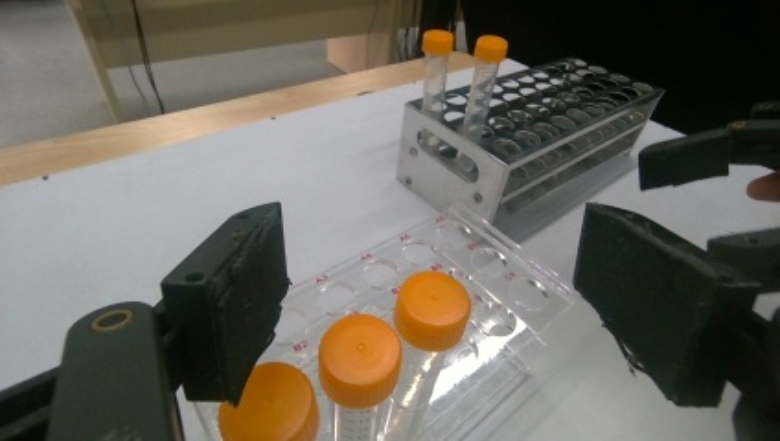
I want to know how far the orange cap located at (361, 344) is from the camera. Give it in cm. Just the number.
9.8
Determine the physical width of the orange cap located at (361, 344). Give it in cm. Just the number.
1.9
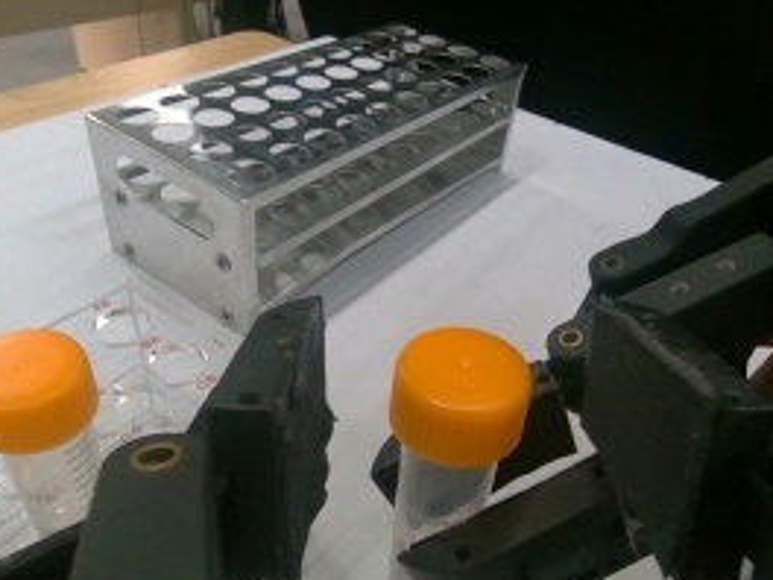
I want to know how far the orange-capped tube located at (27, 391) is from the camera. Give it in cm. Just the number.
10.6
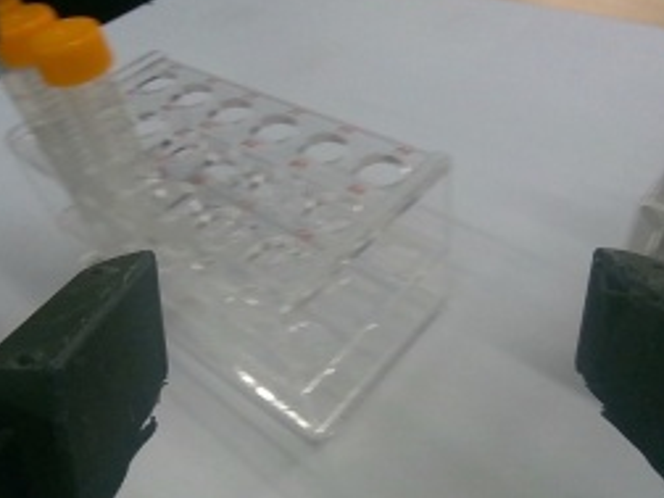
I want to know how far the orange cap located at (69, 46) is from the camera. Give it in cm. Just the number.
15.5
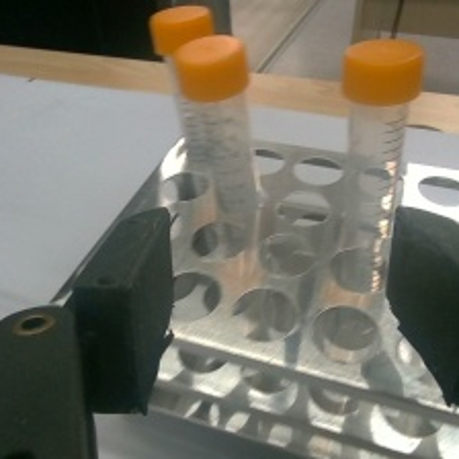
I want to know how far the orange-capped tube located at (210, 58) is from the camera. Give it in cm. Just the number.
12.1
